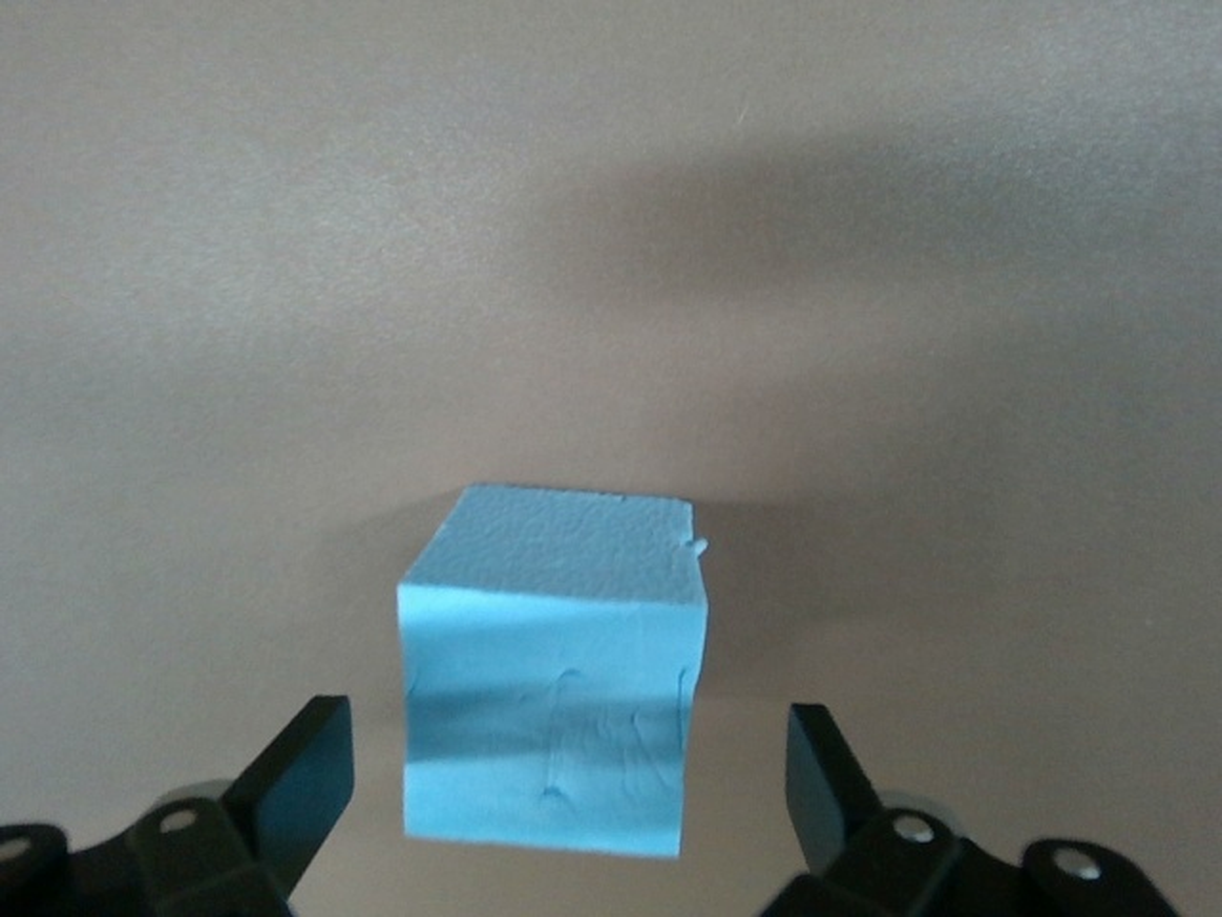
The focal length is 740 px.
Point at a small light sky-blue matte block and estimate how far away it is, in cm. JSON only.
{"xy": [554, 669], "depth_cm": 13.7}
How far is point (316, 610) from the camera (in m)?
0.205
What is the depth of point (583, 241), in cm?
17.4
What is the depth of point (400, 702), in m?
0.213
